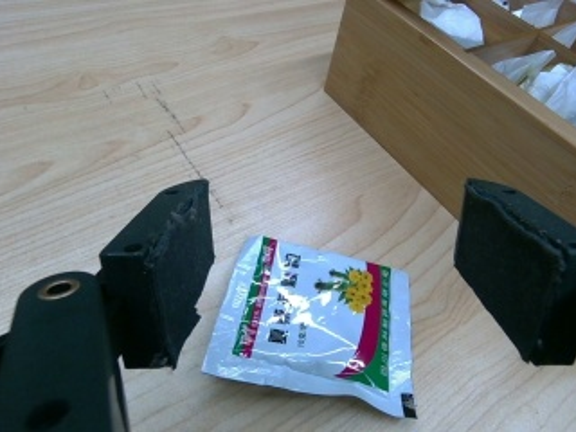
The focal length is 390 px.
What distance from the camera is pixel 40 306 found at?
0.218 ft

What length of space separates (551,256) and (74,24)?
0.322 metres

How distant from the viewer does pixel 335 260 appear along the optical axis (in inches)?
7.10

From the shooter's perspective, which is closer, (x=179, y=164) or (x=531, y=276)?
(x=531, y=276)

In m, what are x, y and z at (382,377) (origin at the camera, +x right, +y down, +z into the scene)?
(0.038, 0.064, 0.154)

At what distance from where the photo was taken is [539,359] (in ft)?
0.246

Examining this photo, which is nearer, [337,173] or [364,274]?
[364,274]

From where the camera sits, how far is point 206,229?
0.105 m

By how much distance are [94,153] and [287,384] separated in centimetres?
15.5

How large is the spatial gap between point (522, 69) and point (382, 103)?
7.5 cm

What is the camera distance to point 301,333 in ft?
0.519

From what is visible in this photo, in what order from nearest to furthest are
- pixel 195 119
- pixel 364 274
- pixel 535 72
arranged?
1. pixel 364 274
2. pixel 535 72
3. pixel 195 119

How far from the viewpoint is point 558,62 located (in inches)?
8.30

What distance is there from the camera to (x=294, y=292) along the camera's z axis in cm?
16.9

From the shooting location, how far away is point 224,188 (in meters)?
0.209

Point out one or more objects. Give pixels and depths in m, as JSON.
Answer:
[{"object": "silver tea sachet", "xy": [315, 328], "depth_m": 0.160}]

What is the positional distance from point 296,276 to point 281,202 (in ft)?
0.160

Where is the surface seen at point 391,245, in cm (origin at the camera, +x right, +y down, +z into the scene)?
(5.4, 1.5, 20.0)
